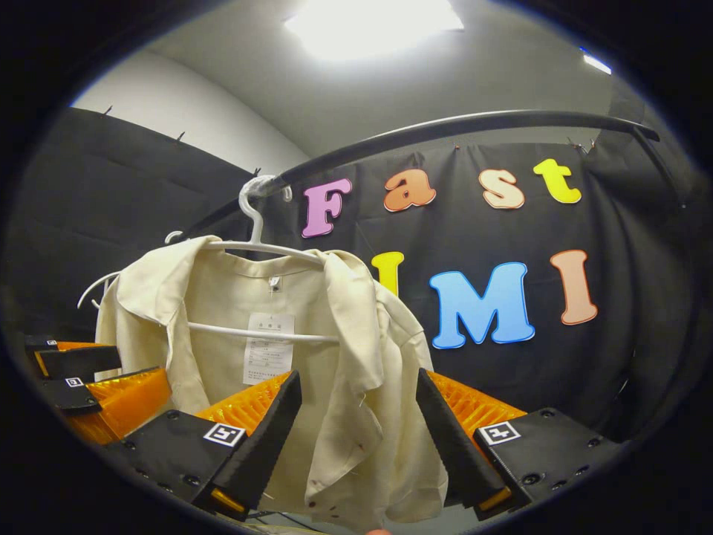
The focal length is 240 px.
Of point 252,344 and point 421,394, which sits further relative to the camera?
point 252,344

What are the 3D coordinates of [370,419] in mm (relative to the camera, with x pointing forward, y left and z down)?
(167, -12, 150)

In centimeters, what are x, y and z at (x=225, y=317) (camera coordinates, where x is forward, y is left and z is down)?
(22.0, 14.0, 6.0)

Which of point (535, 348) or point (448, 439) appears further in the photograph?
point (535, 348)

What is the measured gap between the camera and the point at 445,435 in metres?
0.076

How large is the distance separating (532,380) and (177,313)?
852 millimetres

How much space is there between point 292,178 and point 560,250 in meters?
0.865

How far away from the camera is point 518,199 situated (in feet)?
2.450

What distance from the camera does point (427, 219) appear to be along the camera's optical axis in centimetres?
89.4

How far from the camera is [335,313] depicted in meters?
0.205

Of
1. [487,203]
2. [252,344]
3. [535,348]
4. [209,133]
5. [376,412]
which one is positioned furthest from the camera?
[209,133]

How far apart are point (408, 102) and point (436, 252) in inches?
78.19

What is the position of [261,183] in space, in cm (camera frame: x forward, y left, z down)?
(23.4, 10.5, -10.6)

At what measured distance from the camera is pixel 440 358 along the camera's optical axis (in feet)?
2.179

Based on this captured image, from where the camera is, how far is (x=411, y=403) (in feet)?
0.669

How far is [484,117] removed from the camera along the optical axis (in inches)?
5.10

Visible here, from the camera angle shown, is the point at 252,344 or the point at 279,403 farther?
the point at 252,344

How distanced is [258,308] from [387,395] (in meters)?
0.167

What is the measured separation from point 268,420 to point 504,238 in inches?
34.66

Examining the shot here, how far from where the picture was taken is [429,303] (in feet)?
2.494

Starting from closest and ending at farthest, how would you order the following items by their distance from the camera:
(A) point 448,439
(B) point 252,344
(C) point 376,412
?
(A) point 448,439
(C) point 376,412
(B) point 252,344

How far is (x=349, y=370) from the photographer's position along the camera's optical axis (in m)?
0.184

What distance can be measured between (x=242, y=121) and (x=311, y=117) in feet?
2.337
